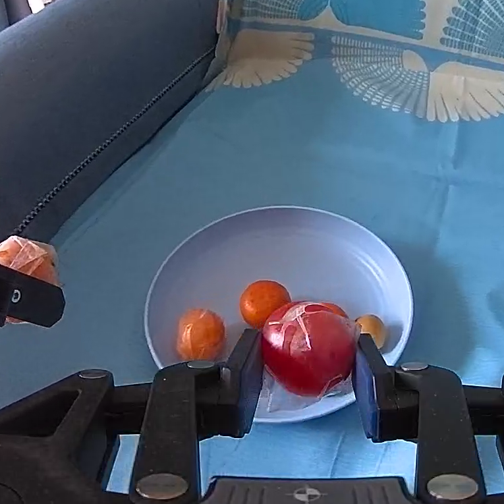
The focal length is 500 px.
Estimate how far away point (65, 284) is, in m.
0.378
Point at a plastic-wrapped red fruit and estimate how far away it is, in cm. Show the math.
Position in the image: (307, 344)
Opposite edges: (300, 395), (315, 302)
Apparent span = sqrt((315 - 300)**2 + (395 - 302)**2) = 94 px
Real span ~ 2.6 cm
Distance from the camera = focal length * real span / apparent span = 500 * 2.6 / 94 = 13.8 cm
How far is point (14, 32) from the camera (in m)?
0.442
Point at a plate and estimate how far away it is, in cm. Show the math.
Position in the image: (321, 254)
Opposite edges: (150, 287), (409, 284)
Apparent span = sqrt((409 - 150)**2 + (287 - 284)**2) = 259 px
Real span ~ 19.7 cm
Distance from the camera = focal length * real span / apparent span = 500 * 19.7 / 259 = 38.0 cm
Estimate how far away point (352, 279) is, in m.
0.385
